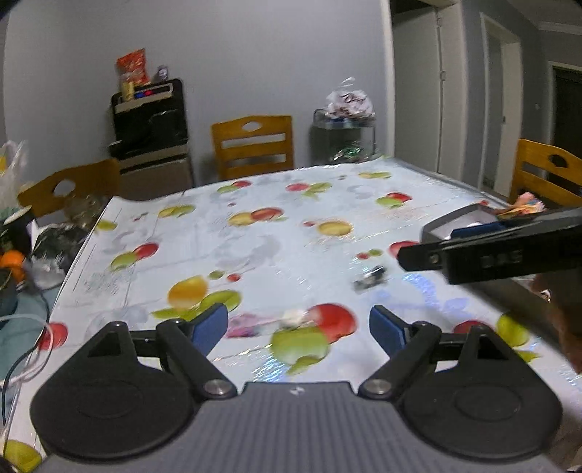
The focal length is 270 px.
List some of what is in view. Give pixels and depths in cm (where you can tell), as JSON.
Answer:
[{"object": "orange snack bag", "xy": [133, 67], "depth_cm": 102.1}, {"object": "pinkish-white wrapper", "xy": [276, 320], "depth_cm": 26.4}, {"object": "wire rack", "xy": [344, 138]}, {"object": "black appliance", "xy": [149, 120], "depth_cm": 109.1}]

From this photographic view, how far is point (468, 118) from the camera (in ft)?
6.132

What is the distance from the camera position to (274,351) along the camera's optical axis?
0.756 feet

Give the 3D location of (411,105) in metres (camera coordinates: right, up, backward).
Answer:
(1.165, 1.389, -2.296)

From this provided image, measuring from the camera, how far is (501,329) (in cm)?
21.1

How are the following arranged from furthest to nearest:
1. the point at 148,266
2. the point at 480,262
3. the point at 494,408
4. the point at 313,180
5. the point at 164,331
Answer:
the point at 313,180 > the point at 148,266 > the point at 480,262 > the point at 164,331 > the point at 494,408

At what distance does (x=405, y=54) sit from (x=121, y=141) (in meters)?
2.606

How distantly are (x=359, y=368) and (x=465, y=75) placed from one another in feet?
8.347

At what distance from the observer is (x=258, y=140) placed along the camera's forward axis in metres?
1.402

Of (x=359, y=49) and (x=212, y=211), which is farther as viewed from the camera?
(x=359, y=49)

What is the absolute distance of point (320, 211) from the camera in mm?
496

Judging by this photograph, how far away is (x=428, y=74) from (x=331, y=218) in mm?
2474

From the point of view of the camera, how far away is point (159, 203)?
61.0 centimetres

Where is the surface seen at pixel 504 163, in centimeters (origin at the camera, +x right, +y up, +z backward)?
(253.9, 96.5, -245.1)

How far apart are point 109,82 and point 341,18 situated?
1428mm

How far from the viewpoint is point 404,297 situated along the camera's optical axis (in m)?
0.280

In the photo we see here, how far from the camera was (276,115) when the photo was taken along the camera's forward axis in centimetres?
130.3

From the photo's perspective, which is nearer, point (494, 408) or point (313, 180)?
point (494, 408)
